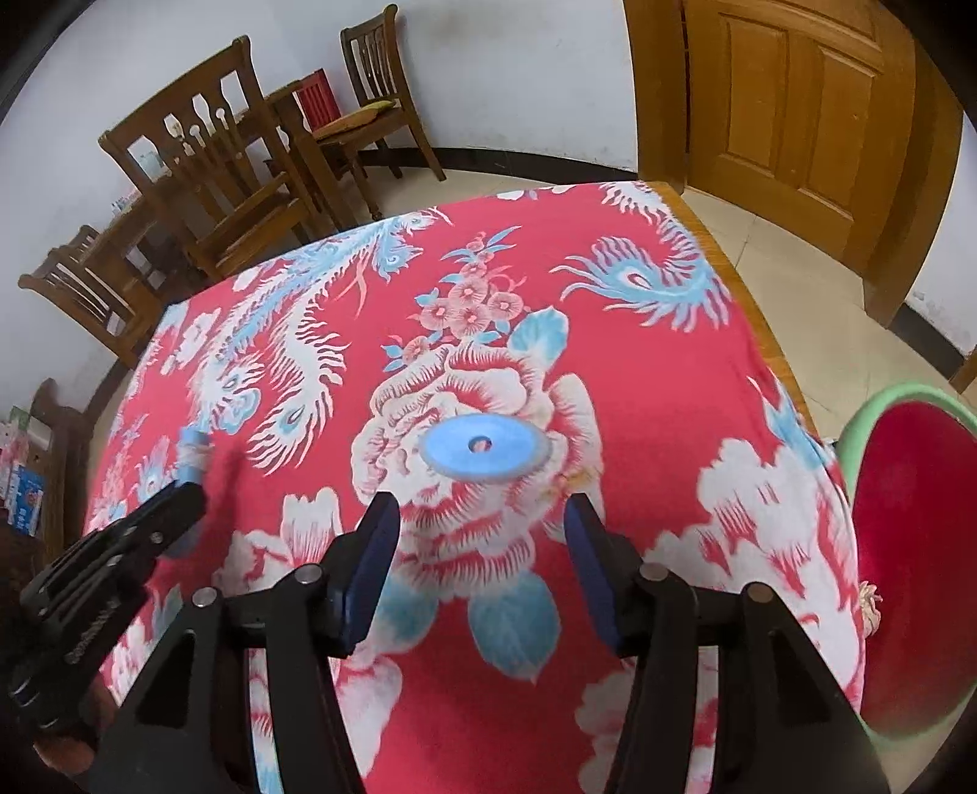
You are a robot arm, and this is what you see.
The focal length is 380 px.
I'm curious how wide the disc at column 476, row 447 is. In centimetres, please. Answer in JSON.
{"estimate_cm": 2.8}
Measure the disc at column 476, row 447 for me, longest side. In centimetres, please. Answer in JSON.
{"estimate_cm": 5.4}
